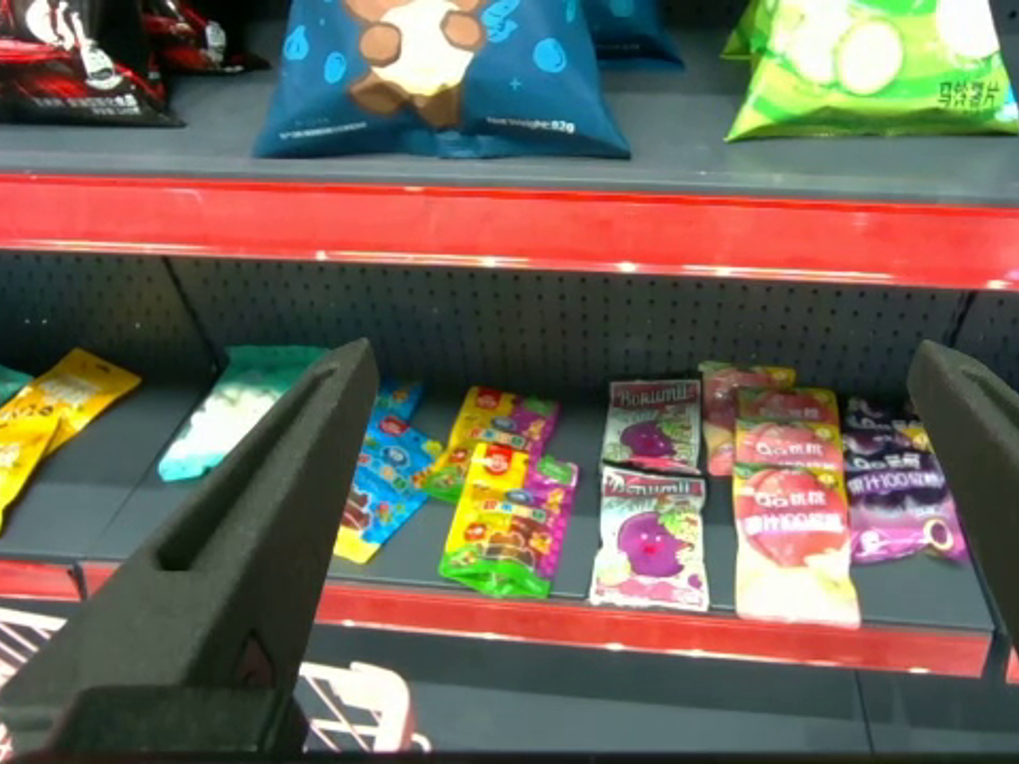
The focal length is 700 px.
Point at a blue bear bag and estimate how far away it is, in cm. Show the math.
Location: (434, 77)
Edges: (281, 78), (597, 78)
Size in pixels = 597 − 281 = 316 px
Physical size ≈ 17.1 cm
Depth = focal length × physical size ÷ size in pixels = 700 × 17.1 ÷ 316 = 37.9 cm
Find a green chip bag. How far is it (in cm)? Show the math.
Location: (877, 66)
Edges: (754, 70), (1003, 63)
Size in pixels = √((1003 − 754)² + (70 − 63)²) = 249 px
Physical size ≈ 13.9 cm
Depth = focal length × physical size ÷ size in pixels = 700 × 13.9 ÷ 249 = 39.1 cm
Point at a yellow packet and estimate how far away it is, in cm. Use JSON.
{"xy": [75, 391], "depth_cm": 91.9}
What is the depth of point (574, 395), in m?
0.87
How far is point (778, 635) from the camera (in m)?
0.64
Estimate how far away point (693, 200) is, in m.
0.36
